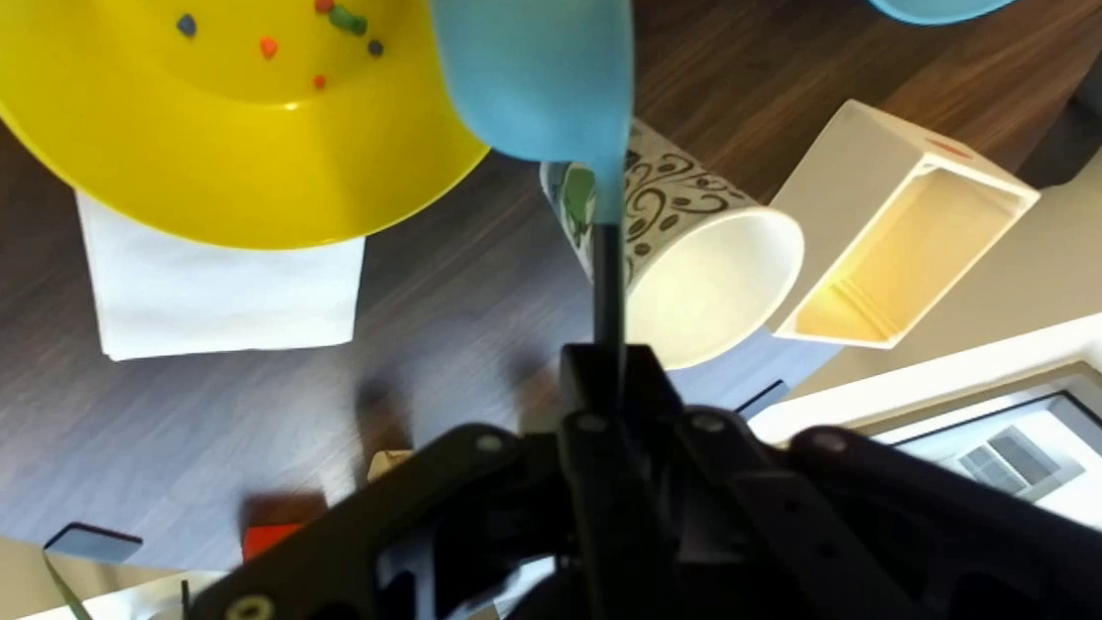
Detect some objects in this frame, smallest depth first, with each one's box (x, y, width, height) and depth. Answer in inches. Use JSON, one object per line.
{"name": "patterned paper cup", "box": [541, 120, 262, 249], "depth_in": 12.8}
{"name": "white napkin", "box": [76, 191, 288, 170], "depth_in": 13.8}
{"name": "white rectangular box", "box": [767, 100, 273, 248], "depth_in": 20.0}

